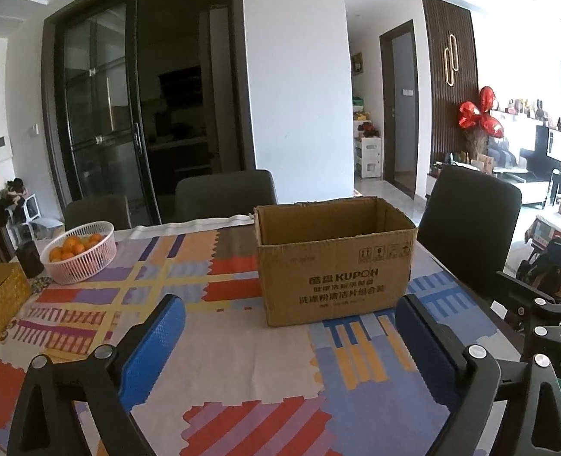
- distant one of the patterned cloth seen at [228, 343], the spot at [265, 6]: The spot at [265, 6].
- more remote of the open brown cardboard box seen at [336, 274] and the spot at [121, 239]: The spot at [121, 239].
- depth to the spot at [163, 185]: 333.3 cm.
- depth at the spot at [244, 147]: 147.8 cm.
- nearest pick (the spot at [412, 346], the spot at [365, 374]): The spot at [412, 346].
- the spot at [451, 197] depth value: 79.5 cm.
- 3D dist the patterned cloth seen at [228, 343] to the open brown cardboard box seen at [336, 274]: 19.5 cm.
